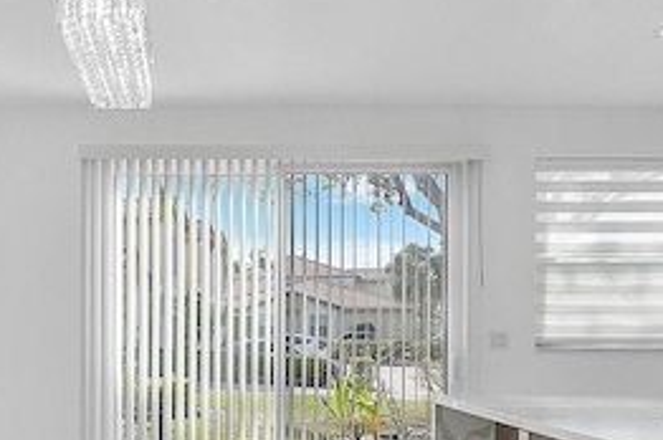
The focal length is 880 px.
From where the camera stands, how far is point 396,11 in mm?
4087

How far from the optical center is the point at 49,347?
5197 mm

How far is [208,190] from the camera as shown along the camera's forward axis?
5.52m

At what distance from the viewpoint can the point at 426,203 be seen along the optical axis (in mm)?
5739

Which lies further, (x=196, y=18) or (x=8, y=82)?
(x=8, y=82)

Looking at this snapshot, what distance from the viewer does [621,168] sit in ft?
19.3

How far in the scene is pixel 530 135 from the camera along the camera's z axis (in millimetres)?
5809

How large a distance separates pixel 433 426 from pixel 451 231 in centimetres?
164

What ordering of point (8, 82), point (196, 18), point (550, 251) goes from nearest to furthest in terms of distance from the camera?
point (196, 18) < point (8, 82) < point (550, 251)

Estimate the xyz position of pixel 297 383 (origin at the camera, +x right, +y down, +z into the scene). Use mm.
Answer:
(-216, 1018, 5471)

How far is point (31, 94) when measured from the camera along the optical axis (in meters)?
5.13

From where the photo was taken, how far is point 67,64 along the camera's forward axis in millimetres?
4592

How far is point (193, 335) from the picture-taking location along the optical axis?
537 centimetres

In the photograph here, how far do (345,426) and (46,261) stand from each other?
2.12 metres

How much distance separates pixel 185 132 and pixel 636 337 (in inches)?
120

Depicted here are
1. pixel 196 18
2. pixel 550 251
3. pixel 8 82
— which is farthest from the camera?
pixel 550 251

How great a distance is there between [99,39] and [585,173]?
3.73 m

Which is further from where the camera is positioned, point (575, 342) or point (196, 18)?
point (575, 342)

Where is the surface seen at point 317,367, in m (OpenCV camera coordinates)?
(-0.09, 0.93, 5.51)

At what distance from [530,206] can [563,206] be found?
207 mm

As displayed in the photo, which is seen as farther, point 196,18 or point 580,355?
point 580,355

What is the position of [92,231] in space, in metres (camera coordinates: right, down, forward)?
(-1.47, 0.06, 5.33)

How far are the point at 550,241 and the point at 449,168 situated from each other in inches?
30.0
